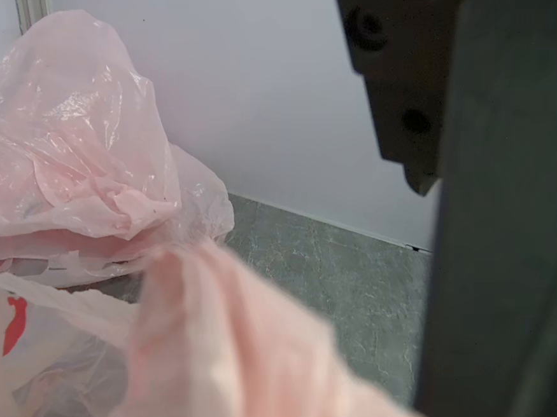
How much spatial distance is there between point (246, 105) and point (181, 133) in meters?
0.123

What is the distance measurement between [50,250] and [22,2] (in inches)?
17.02

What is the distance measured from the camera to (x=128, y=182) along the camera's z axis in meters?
0.521

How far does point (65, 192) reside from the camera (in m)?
0.488

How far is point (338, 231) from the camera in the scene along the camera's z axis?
620 mm

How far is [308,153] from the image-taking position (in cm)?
66.2

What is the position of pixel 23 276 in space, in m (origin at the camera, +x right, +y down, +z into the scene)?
(-0.271, 0.068, 0.424)

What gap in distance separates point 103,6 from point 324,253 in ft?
1.581

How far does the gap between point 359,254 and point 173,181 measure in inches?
10.25

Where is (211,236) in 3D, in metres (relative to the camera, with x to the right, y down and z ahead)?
(-0.082, 0.032, 0.506)

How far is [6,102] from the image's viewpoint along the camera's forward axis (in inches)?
20.05

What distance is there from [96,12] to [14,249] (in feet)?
1.305

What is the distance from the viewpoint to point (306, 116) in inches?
25.14

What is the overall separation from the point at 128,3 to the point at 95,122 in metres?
0.203

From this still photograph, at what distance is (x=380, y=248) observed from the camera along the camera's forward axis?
0.605 m

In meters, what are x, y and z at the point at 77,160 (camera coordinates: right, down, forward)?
(-0.252, -0.055, 0.517)

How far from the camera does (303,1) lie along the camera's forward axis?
1.907 feet

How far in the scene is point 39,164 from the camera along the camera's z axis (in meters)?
0.488
